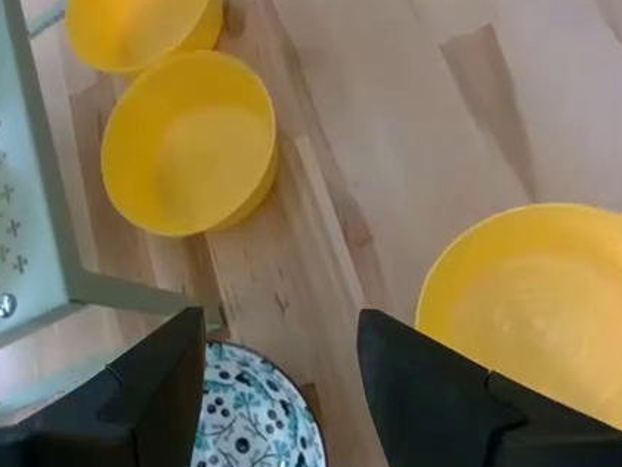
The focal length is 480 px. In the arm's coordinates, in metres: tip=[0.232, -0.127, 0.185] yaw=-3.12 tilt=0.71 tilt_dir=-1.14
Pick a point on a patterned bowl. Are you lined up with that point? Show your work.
Patterned bowl: at (260, 460)
Spot straight below the gripper: (369, 372)
Error right in the picture ~ -0.066 m
Error up in the picture ~ -0.050 m
Picture right, in the arm's axes = (cos(yaw), sin(yaw)) = (cos(-3.12), sin(-3.12)) = (-1.000, -0.022)
Picture up, in the arm's axes = (-sin(yaw), cos(yaw)) = (0.022, -1.000)
Move = error right * picture right + error up * picture up = -0.066 * (-1.000, -0.022) + (-0.050) * (0.022, -1.000) = (0.065, 0.051) m
Goal = tip + move = (0.232, -0.127) + (0.065, 0.051) = (0.297, -0.076) m
Distance to move = sqrt(0.065**2 + 0.051**2) = 0.083 m
Lined up (within 0.02 m)? 0.083 >= 0.02, so no
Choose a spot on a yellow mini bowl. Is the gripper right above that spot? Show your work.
Yellow mini bowl: at (188, 150)
Spot straight below the gripper: (369, 372)
Error right in the picture ~ -0.114 m
Error up in the picture ~ 0.155 m
Picture right, in the arm's axes = (cos(yaw), sin(yaw)) = (cos(-3.12), sin(-3.12)) = (-1.000, -0.022)
Picture up, in the arm's axes = (-sin(yaw), cos(yaw)) = (0.022, -1.000)
Move = error right * picture right + error up * picture up = -0.114 * (-1.000, -0.022) + 0.155 * (0.022, -1.000) = (0.117, -0.152) m
Goal = tip + move = (0.232, -0.127) + (0.117, -0.152) = (0.349, -0.279) m
Distance to move = sqrt(0.117**2 + (-0.152)**2) = 0.192 m
Lined up (within 0.02 m)? 0.192 >= 0.02, so no
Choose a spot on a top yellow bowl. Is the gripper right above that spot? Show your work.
Top yellow bowl: at (135, 19)
Spot straight below the gripper: (369, 372)
Error right in the picture ~ -0.162 m
Error up in the picture ~ 0.280 m
Picture right, in the arm's axes = (cos(yaw), sin(yaw)) = (cos(-3.12), sin(-3.12)) = (-1.000, -0.022)
Picture up, in the arm's axes = (-sin(yaw), cos(yaw)) = (0.022, -1.000)
Move = error right * picture right + error up * picture up = -0.162 * (-1.000, -0.022) + 0.280 * (0.022, -1.000) = (0.168, -0.276) m
Goal = tip + move = (0.232, -0.127) + (0.168, -0.276) = (0.400, -0.403) m
Distance to move = sqrt(0.168**2 + (-0.276)**2) = 0.323 m
Lined up (within 0.02 m)? 0.323 >= 0.02, so no
